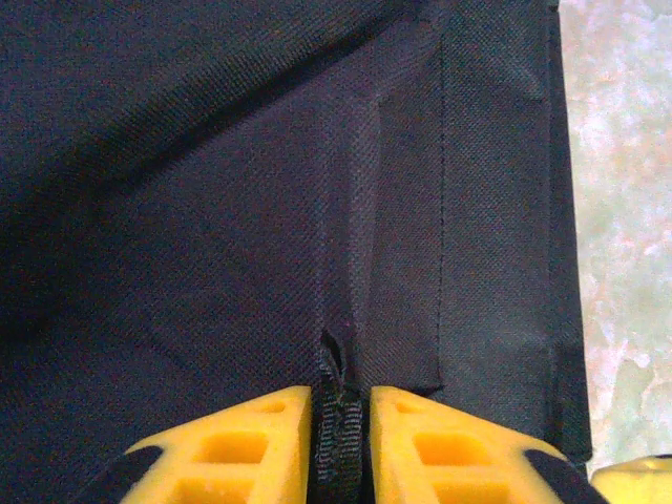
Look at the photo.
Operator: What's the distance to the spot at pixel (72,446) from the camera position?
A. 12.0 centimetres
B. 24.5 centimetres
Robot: A. 12.0 centimetres
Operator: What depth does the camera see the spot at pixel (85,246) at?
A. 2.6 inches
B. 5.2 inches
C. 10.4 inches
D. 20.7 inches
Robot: B. 5.2 inches
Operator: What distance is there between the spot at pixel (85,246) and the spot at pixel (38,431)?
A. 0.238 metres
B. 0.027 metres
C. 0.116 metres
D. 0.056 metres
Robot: D. 0.056 metres
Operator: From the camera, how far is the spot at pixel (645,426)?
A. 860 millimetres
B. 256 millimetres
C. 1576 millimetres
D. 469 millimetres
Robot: B. 256 millimetres
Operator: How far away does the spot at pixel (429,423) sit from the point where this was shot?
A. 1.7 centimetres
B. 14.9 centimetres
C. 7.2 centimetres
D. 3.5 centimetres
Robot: C. 7.2 centimetres
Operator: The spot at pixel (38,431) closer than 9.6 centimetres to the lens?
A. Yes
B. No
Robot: B. No
